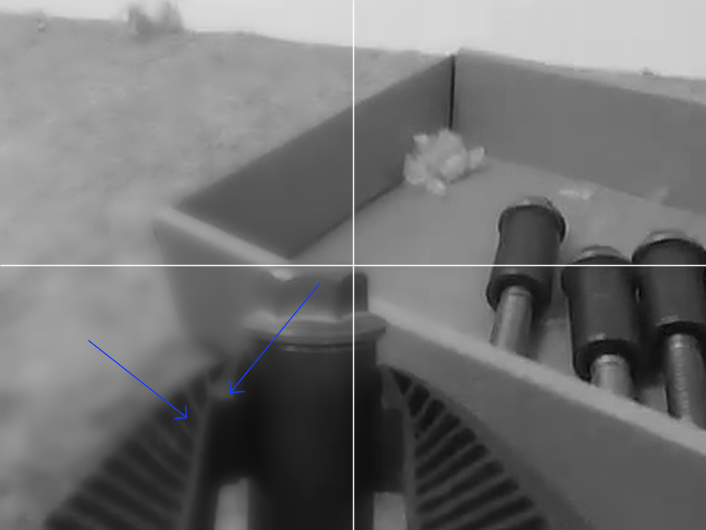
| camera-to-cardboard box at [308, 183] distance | 25.6 cm |
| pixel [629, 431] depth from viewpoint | 14.6 cm |
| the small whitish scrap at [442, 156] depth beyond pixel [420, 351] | 12.1 cm |
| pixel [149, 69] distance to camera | 41.1 cm |
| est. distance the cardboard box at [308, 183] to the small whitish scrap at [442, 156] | 5.8 cm |
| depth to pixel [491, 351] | 16.1 cm |
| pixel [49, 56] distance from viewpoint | 43.3 cm |
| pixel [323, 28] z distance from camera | 43.2 cm |
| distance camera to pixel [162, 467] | 9.8 cm |
